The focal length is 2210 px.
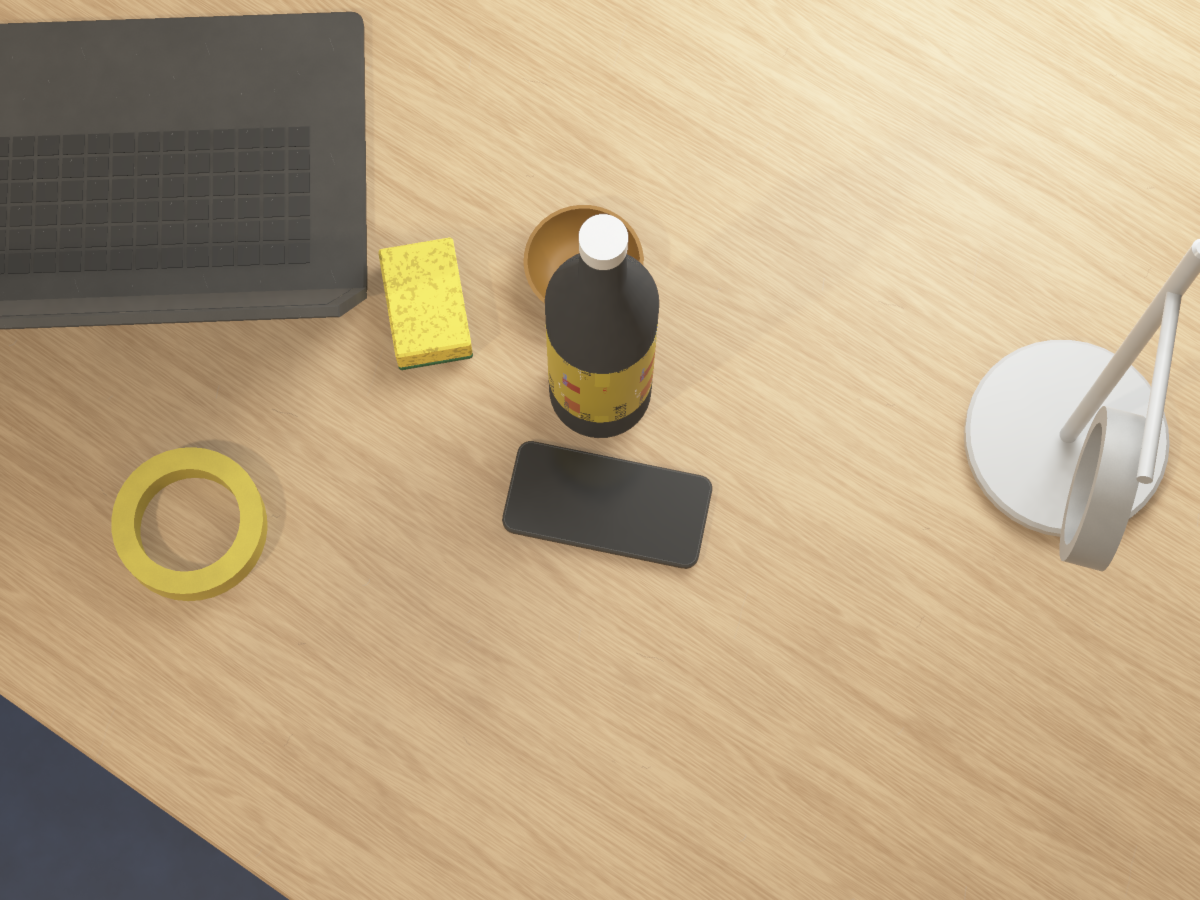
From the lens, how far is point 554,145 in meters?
1.691

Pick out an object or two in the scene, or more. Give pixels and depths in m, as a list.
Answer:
- phone (607,504): 1.602 m
- bottle (601,333): 1.429 m

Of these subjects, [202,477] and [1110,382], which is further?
[202,477]

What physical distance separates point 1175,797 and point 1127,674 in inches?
3.62

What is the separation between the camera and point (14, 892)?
7.467ft

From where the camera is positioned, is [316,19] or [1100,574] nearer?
[1100,574]

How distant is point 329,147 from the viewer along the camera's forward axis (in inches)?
65.98

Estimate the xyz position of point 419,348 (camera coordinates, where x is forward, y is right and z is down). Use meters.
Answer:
(1.609, -0.132, -0.074)

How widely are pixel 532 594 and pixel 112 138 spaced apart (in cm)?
47.7

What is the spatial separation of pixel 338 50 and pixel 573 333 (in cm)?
39.5

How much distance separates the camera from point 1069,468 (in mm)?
1606

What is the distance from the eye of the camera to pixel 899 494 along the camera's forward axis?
1.614m

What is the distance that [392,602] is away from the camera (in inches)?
62.55

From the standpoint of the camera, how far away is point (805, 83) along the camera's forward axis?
1.707 metres

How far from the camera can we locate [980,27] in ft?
5.646

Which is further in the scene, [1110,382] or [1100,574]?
[1100,574]

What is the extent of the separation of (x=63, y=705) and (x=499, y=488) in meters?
0.347

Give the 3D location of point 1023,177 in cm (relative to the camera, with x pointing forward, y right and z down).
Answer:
(168.5, 32.4, -20.8)
